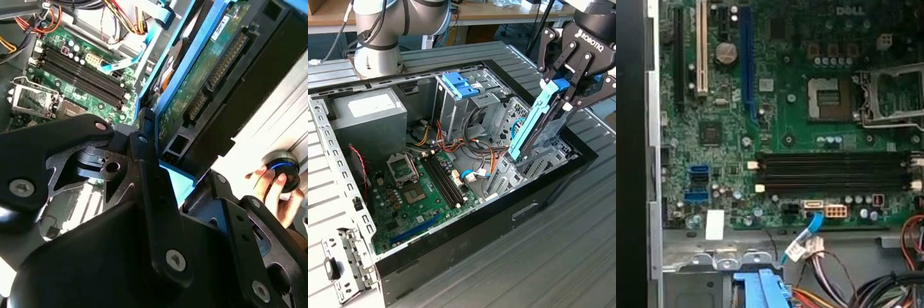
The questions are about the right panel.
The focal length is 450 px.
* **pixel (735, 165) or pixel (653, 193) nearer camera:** pixel (653, 193)
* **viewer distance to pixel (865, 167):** 418mm
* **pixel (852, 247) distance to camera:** 424mm
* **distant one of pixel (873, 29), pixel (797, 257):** pixel (873, 29)
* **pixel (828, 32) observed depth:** 435mm
